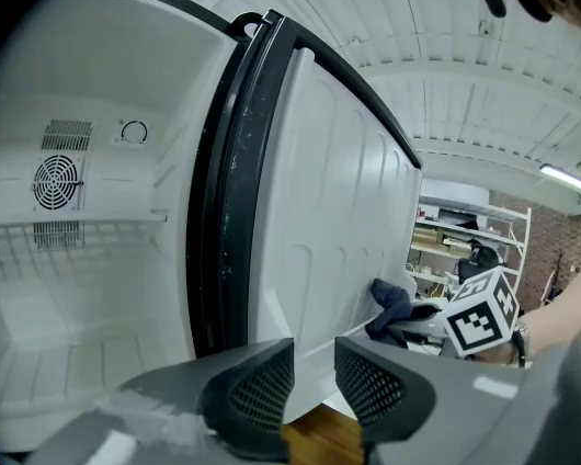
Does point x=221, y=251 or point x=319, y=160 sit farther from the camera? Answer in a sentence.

Point x=319, y=160 is the more distant one.

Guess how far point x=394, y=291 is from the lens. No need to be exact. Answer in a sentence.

I'd estimate 22 cm.

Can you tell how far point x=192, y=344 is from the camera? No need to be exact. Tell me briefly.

Estimated at 14 cm.

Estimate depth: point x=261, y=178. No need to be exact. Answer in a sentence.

I'd estimate 12 cm.

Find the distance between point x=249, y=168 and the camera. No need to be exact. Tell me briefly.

11 cm.

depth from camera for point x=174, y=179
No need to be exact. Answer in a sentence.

The depth is 14 cm.

